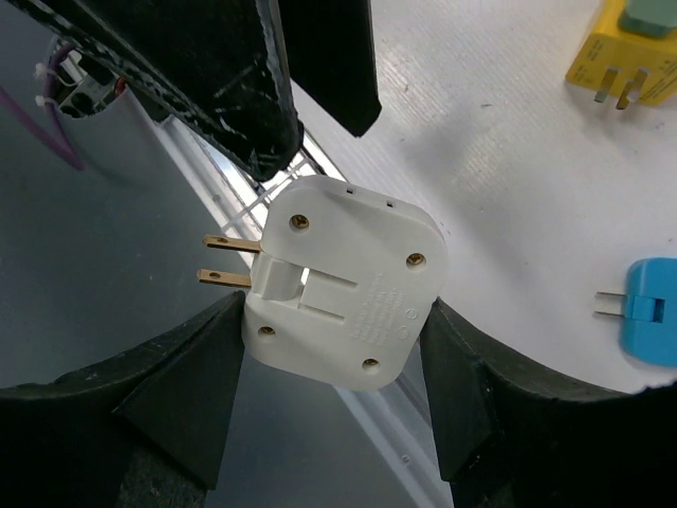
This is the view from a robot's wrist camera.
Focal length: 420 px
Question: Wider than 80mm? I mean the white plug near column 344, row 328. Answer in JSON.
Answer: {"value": false}

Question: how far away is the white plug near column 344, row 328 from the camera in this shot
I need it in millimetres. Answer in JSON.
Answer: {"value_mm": 134}

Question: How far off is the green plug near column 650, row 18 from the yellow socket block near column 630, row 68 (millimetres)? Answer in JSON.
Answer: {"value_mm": 37}

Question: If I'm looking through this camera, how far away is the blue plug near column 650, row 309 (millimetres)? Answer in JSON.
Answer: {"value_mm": 248}

